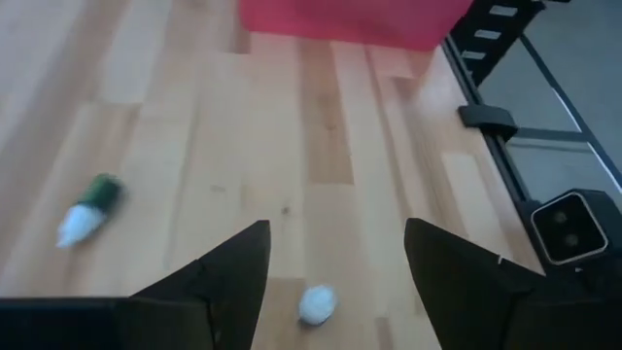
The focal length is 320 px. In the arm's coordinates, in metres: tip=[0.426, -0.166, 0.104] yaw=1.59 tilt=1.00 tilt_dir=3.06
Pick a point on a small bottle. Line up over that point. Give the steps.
Small bottle: at (87, 214)
Spot straight below the gripper: (304, 310)
Error right in the image ≈ -0.142 m
Error up in the image ≈ 0.051 m
Image right, in the arm's axes = (cos(yaw), sin(yaw)) = (cos(1.59), sin(1.59)) = (-0.019, 1.000)
Image up, in the arm's axes = (-sin(yaw), cos(yaw)) = (-1.000, -0.019)
Move = error right × image right + error up × image up = -0.142 × (-0.019, 1.000) + 0.051 × (-1.000, -0.019) = (-0.048, -0.143) m
Goal = tip + move = (0.426, -0.166) + (-0.048, -0.143) = (0.378, -0.309) m
Distance to move = √((-0.048)² + (-0.143)²) = 0.151 m
Already lined up (within 0.02 m)? 0.151 ≥ 0.02, so no
